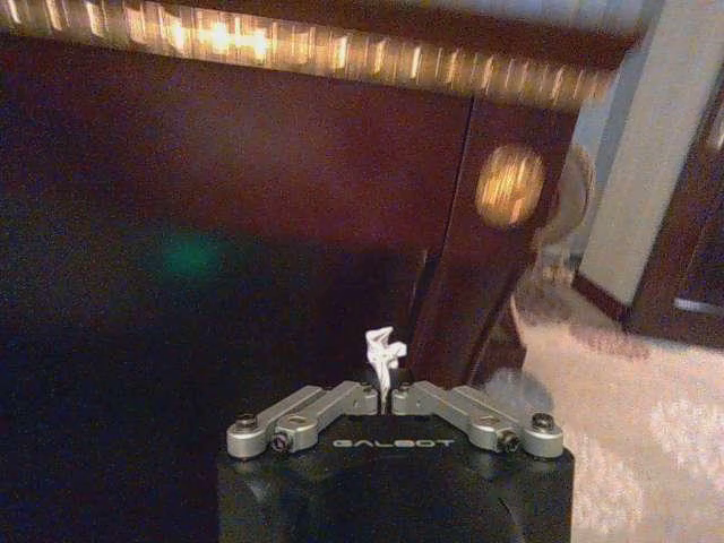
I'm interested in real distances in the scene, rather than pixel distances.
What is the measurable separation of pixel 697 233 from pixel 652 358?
511 mm

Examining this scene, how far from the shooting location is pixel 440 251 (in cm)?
31.9

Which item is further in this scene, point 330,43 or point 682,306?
point 682,306

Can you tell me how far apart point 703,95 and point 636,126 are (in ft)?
1.156

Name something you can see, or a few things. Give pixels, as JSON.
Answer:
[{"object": "white scrap", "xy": [381, 354]}]

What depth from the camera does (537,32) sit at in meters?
0.259

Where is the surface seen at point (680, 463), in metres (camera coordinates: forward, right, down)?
(1.114, 0.819, 0.482)

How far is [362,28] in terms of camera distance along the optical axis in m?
0.254

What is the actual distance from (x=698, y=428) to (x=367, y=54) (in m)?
1.508

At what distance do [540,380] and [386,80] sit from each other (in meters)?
1.325

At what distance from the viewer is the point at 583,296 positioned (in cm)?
211.0

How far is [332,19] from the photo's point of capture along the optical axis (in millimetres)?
252

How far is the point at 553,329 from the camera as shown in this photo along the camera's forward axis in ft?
5.684

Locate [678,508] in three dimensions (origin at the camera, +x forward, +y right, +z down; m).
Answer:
(0.976, 0.712, 0.523)

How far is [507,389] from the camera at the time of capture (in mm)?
1320

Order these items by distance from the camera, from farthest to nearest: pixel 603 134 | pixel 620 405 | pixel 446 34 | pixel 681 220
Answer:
pixel 603 134, pixel 681 220, pixel 620 405, pixel 446 34

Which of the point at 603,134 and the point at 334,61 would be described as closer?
the point at 334,61

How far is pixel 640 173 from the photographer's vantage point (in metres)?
1.899
